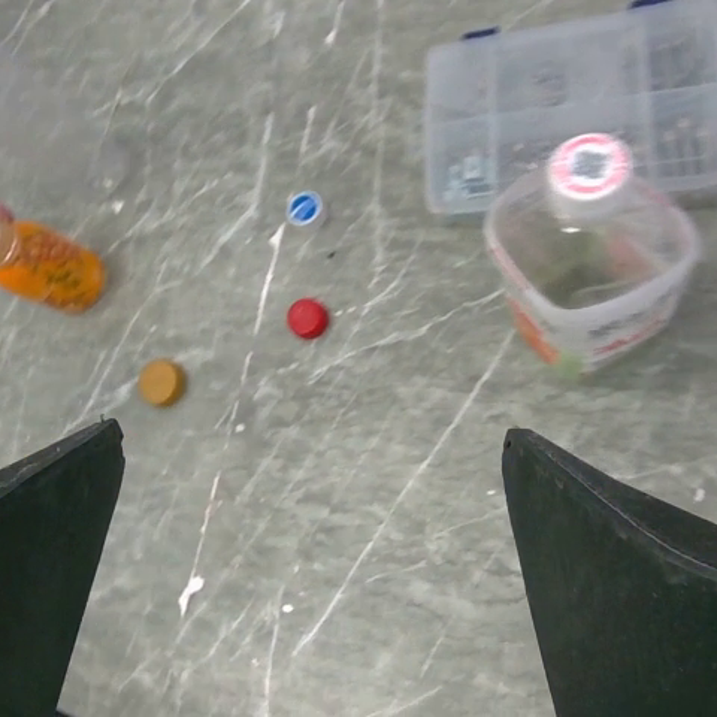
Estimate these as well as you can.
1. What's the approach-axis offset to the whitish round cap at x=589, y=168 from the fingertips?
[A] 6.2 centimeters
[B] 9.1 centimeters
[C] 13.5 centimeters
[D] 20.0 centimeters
[C]
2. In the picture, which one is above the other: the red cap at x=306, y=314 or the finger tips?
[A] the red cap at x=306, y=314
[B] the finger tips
[A]
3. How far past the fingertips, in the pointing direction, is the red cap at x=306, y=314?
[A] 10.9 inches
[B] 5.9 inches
[A]
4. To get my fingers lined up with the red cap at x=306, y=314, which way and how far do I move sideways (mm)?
left: 17 millimeters
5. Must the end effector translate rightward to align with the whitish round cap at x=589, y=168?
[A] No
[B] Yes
[B]
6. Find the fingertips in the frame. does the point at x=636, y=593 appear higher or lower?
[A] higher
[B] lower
[B]
